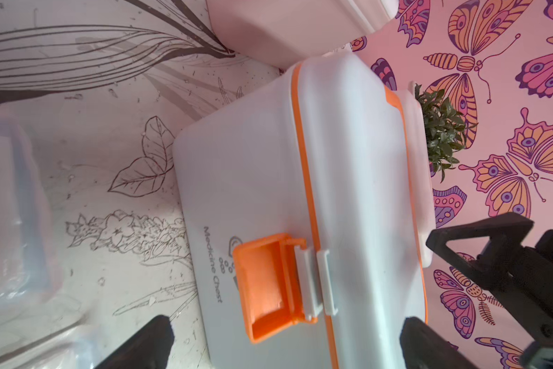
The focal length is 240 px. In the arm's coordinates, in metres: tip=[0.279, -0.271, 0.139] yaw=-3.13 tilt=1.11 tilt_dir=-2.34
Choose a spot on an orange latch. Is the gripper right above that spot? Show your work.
Orange latch: at (270, 293)
Going straight down, the gripper lands at: (141, 297)
Offset right in the image ~ 0.015 m
Offset up in the image ~ 0.010 m
Image right, in the arm's axes = (cos(yaw), sin(yaw)) = (cos(-3.13), sin(-3.13)) = (-1.000, -0.012)
Image up, in the arm's axes = (-sin(yaw), cos(yaw)) = (0.012, -1.000)
Move = offset right * image right + offset up * image up = 0.015 * (-1.000, -0.012) + 0.010 * (0.012, -1.000) = (-0.015, -0.010) m
Goal = tip + move = (0.279, -0.271) + (-0.015, -0.010) = (0.264, -0.281) m
Length of the move = sqrt((-0.015)**2 + (-0.010)**2) = 0.018 m
Lined up (within 0.02 m)? 0.018 < 0.02, so yes
